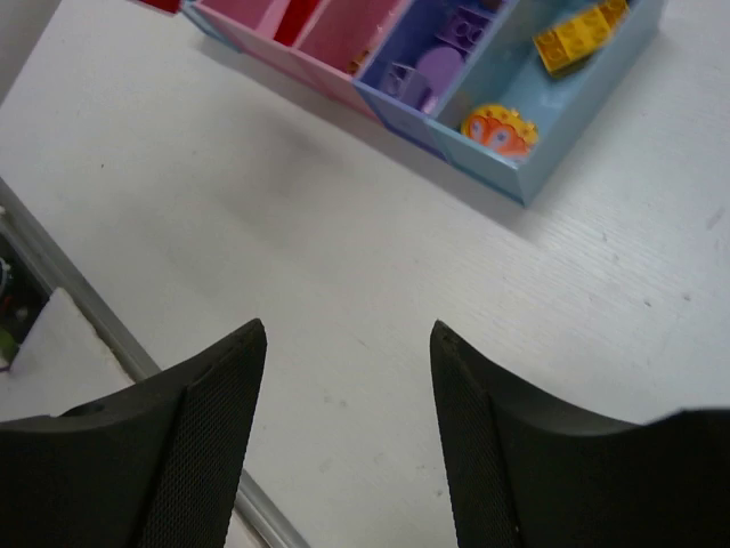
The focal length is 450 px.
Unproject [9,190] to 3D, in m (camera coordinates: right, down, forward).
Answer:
(-0.528, -0.134, 0.655)

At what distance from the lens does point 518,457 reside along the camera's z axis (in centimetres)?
6.4

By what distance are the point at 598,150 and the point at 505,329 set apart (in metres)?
0.15

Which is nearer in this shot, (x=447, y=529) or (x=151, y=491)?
(x=151, y=491)

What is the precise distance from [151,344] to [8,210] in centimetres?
37.7

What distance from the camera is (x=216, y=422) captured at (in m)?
0.10

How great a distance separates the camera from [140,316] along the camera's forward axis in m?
0.49

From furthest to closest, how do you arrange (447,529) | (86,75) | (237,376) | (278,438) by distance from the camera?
(86,75), (278,438), (447,529), (237,376)

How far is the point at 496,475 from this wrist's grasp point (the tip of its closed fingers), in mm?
82

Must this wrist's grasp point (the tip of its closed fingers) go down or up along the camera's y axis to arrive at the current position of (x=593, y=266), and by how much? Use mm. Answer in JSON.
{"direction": "up", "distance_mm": 27}

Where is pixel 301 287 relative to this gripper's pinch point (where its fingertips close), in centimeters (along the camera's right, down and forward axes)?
(-5.2, -1.1, 26.2)

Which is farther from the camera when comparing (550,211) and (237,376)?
(550,211)

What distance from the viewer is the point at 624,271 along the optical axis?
0.30 m

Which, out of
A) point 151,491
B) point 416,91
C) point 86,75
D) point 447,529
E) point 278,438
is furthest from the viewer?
point 86,75

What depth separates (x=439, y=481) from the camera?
12.90 inches

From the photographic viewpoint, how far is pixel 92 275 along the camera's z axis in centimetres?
53.8

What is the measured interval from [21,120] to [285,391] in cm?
64.4

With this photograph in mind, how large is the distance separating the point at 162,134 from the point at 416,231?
14.08 inches

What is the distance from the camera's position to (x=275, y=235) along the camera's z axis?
0.43m

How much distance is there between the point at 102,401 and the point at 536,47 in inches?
14.69

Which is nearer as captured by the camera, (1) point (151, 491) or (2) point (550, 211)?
(1) point (151, 491)

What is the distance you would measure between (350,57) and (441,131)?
0.18 metres

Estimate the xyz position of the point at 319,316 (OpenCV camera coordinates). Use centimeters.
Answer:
(-4.0, 3.2, 39.7)

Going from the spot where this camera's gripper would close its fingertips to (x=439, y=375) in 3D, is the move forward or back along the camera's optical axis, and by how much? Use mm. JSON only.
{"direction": "back", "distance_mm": 22}

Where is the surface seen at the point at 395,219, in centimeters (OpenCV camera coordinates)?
(2.6, -5.2, 38.5)

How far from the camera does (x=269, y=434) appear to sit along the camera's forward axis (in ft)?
1.29

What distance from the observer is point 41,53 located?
69.8 centimetres
